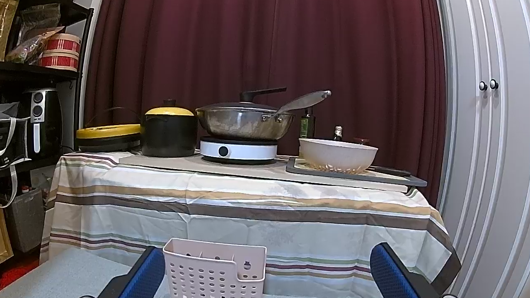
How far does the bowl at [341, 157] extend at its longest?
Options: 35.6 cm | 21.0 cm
21.0 cm

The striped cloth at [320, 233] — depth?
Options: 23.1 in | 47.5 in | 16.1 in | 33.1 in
23.1 in

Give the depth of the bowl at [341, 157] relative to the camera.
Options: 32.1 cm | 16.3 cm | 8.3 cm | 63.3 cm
63.3 cm

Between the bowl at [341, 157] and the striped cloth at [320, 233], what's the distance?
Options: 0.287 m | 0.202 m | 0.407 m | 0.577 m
0.202 m

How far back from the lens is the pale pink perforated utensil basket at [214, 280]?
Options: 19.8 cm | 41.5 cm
41.5 cm

